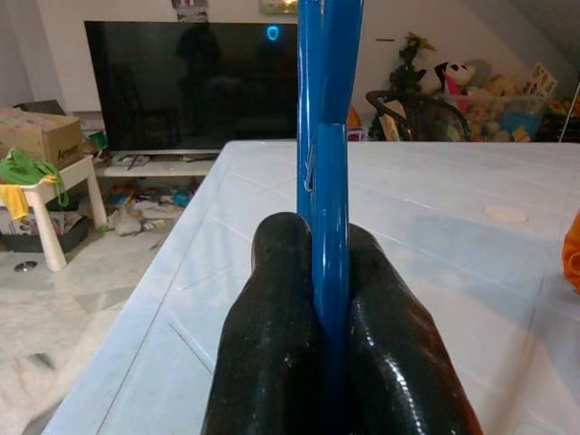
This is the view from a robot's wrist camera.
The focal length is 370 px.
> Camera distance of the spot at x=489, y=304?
about 277 millimeters
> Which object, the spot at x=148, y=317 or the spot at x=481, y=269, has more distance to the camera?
the spot at x=481, y=269
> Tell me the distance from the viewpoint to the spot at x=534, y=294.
about 290 millimeters
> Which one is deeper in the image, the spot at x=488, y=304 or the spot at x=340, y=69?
the spot at x=488, y=304
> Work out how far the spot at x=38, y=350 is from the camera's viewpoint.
about 1189 millimeters
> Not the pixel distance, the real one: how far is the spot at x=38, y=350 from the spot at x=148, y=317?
about 1232 millimeters
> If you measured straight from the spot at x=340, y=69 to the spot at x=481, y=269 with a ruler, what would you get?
about 306 millimeters
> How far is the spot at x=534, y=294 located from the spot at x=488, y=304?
about 45 millimeters
